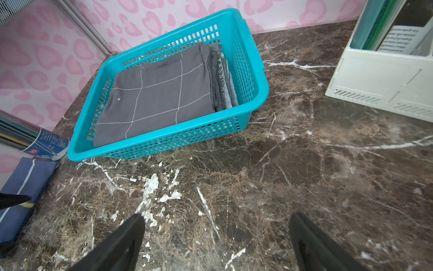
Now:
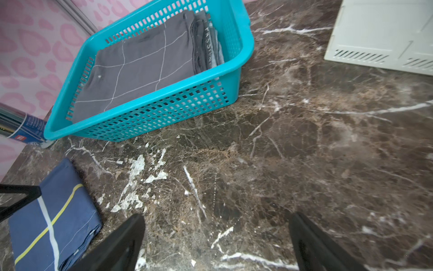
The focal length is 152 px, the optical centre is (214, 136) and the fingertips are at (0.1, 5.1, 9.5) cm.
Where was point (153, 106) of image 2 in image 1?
[173, 134]
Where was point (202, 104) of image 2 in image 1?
[216, 131]
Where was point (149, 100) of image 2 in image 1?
[173, 132]
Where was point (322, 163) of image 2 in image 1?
[325, 191]
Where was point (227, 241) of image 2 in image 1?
[240, 262]
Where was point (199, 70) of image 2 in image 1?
[216, 102]
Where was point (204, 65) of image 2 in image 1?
[219, 96]
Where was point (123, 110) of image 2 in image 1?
[146, 139]
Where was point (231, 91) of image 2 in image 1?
[243, 121]
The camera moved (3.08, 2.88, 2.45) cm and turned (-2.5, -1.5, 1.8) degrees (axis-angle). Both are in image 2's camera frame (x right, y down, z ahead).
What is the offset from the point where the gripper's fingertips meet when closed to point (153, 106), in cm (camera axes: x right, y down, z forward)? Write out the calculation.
Match in image 1: (173, 134)
Lens distortion: small
Corrected for the turn = (173, 134) rotated by (2.5, 1.5, -1.8) degrees = (177, 129)
Shift in x = 177 - 153 = 24 px
Pixels from centre = 177 - 214 = -37 px
Depth = (focal length * move right - pixels from centre * move ahead) / shift = (152 * 3.08 - (-37) * 2.45) / 24 = (468.16 - (-90.65)) / 24 = 558.81 / 24 = 23.3 cm
Right of the camera ~ -9.4 cm
Down from the camera ~ -4.2 cm
Offset = (right, down, depth) - fingertips = (-9.4, -4.2, 23.3) - (0.1, 5.1, 9.5) = (-9.5, -9.3, 13.8) cm
Would the fingertips close on that exact spot? no
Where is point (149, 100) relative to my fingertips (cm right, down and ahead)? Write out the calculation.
Match in image 1: (173, 132)
Lens distortion: small
Corrected for the turn = (173, 132) rotated by (2.5, 1.5, -1.8) degrees = (177, 127)
Shift in x = 177 - 149 = 28 px
Pixels from centre = 177 - 214 = -37 px
Depth = (focal length * move right - pixels from centre * move ahead) / shift = (152 * 3.08 - (-37) * 2.45) / 28 = (468.16 - (-90.65)) / 28 = 558.81 / 28 = 20.0 cm
Right of the camera ~ -8.5 cm
Down from the camera ~ -4.4 cm
Offset = (right, down, depth) - fingertips = (-8.5, -4.4, 20.0) - (0.1, 5.1, 9.5) = (-8.6, -9.5, 10.5) cm
Would the fingertips close on that exact spot? no
